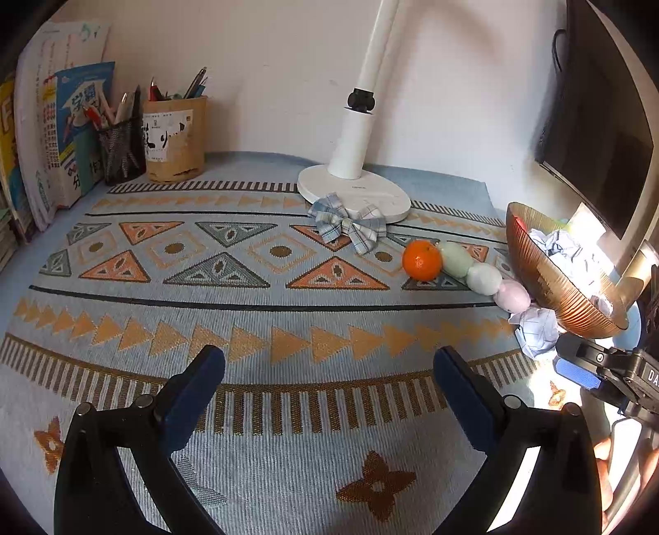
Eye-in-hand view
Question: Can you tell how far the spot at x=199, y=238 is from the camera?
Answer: 0.213 metres

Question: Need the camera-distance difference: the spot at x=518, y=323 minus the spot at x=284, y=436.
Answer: 0.076 metres

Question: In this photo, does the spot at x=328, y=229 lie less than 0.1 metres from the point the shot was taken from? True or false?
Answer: false

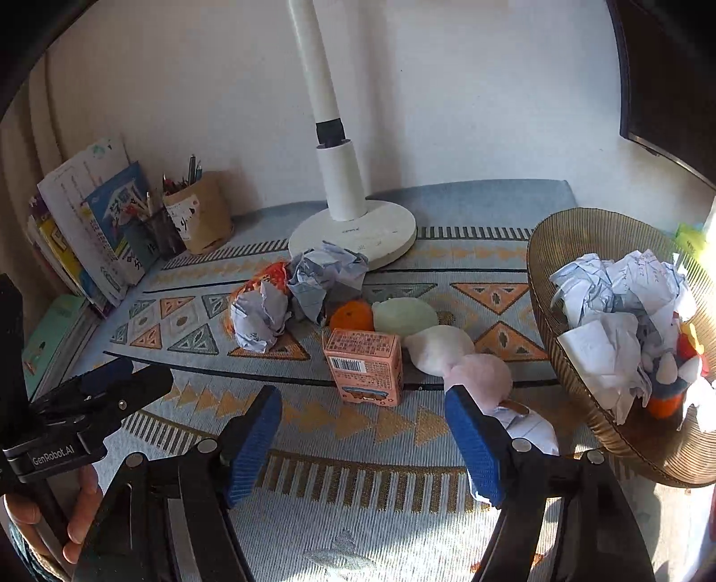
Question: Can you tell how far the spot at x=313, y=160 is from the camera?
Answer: 0.351 metres

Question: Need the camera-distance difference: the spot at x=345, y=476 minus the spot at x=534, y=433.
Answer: 0.036 metres

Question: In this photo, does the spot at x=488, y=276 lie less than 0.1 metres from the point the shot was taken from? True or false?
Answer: false

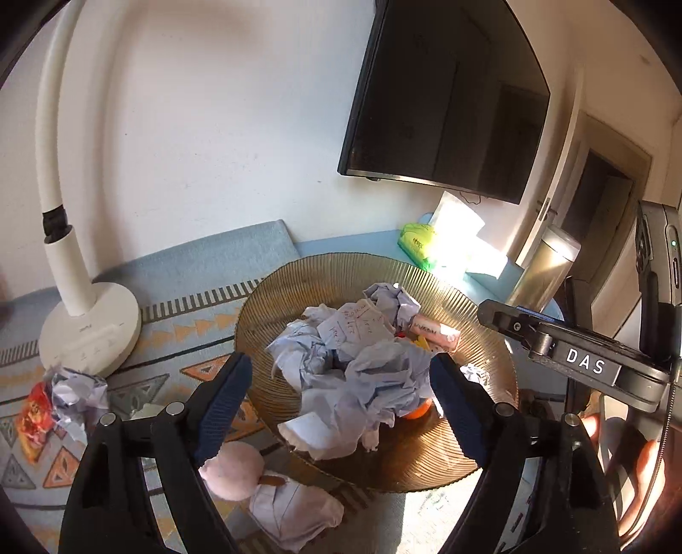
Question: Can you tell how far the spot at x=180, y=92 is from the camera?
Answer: 0.203 metres

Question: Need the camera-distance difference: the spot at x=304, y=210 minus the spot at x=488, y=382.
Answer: 0.207 metres

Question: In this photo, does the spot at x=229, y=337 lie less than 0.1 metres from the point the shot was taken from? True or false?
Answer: false

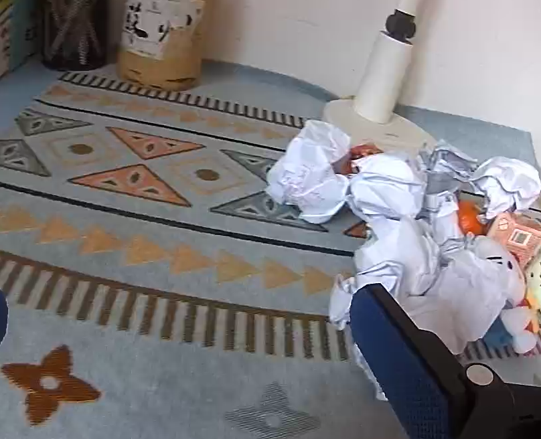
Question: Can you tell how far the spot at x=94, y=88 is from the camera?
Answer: 0.371 metres

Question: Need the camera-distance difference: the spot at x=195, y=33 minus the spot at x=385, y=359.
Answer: 0.285 metres

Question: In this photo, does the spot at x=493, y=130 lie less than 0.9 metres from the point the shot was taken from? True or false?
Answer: true

